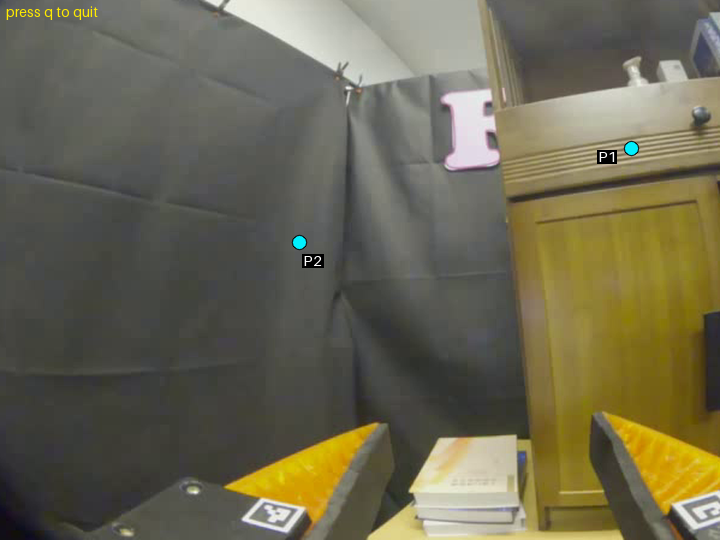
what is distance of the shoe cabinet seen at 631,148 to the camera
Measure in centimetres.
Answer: 39.3
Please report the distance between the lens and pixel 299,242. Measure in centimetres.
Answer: 115.5
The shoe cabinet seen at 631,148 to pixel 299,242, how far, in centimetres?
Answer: 93.7
